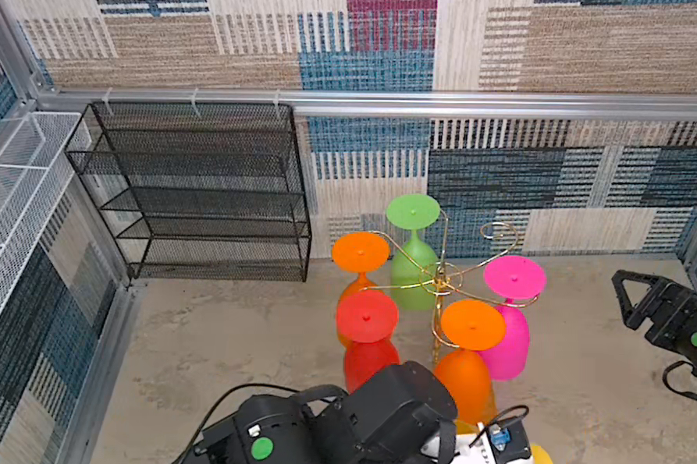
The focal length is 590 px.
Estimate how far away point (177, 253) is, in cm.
123.6
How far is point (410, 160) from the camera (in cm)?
109.6
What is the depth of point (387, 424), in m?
0.414
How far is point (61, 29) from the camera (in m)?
0.885
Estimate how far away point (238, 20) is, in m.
0.877
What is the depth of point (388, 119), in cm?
103.3
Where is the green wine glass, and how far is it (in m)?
(413, 287), 0.773 m
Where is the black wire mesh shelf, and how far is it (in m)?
(192, 191), 1.127 m
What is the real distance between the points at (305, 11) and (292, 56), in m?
0.075
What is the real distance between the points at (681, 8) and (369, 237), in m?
0.591
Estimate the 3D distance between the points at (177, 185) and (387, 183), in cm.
39.8
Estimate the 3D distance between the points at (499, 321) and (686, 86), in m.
0.607
